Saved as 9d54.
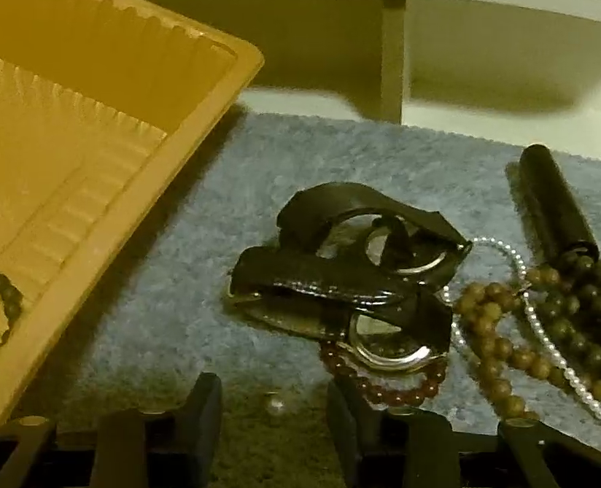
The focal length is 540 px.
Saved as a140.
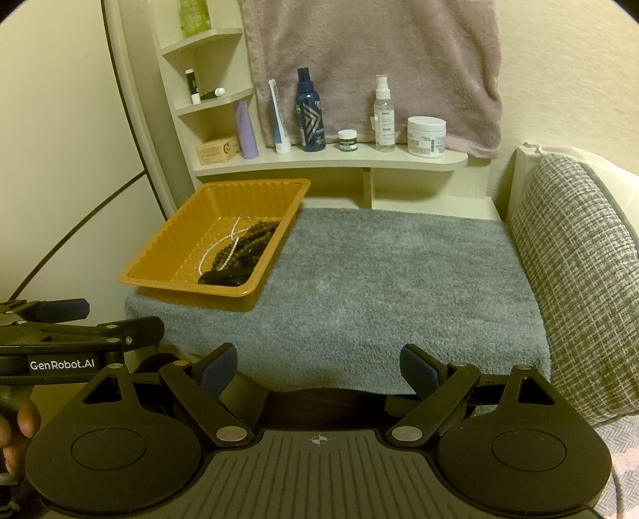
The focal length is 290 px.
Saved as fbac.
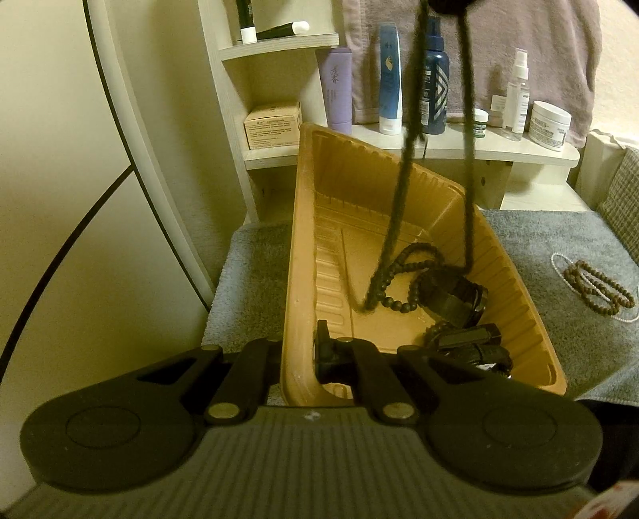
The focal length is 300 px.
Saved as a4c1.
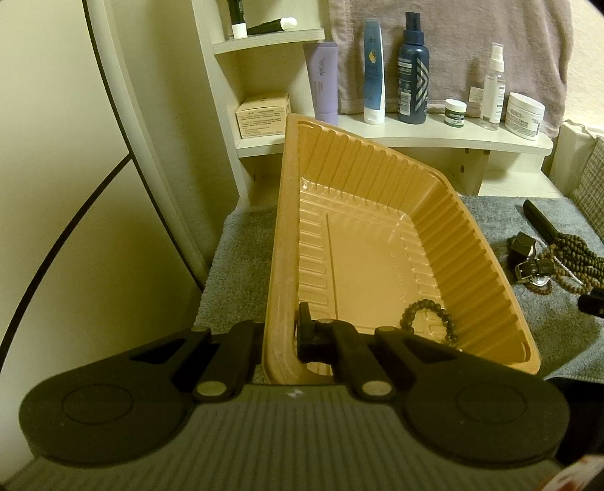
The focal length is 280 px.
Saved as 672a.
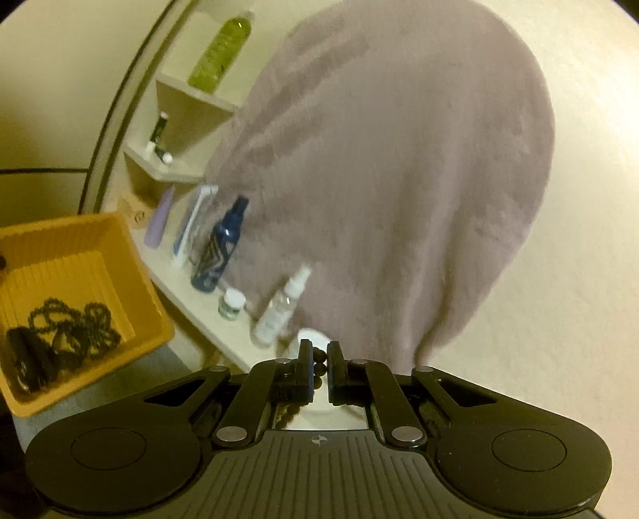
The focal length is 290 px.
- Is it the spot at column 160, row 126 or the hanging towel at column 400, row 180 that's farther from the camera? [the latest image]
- the spot at column 160, row 126
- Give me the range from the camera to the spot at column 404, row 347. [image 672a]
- 36.9 cm
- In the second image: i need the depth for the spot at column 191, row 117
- 49.9 cm
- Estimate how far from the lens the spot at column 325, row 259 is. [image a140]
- 42.2 cm
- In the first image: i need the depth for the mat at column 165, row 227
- 24.9 cm
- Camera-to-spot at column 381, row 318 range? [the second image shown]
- 33.2 cm
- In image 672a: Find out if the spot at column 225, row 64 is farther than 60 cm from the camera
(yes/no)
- no
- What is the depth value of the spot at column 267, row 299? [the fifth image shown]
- 43.0 cm
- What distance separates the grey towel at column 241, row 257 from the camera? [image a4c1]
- 31.6 cm
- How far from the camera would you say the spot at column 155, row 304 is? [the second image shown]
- 42.3 cm
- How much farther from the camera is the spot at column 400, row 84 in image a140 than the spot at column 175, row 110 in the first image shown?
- 9.2 cm
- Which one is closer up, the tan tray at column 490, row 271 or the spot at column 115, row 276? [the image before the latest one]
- the tan tray at column 490, row 271
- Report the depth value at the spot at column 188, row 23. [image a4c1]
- 29.2 cm
